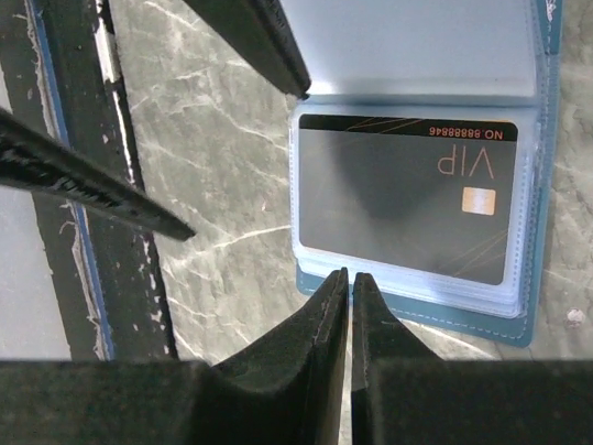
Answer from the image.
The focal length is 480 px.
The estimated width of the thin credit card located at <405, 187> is 5 centimeters.
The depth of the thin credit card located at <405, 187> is 17 centimeters.
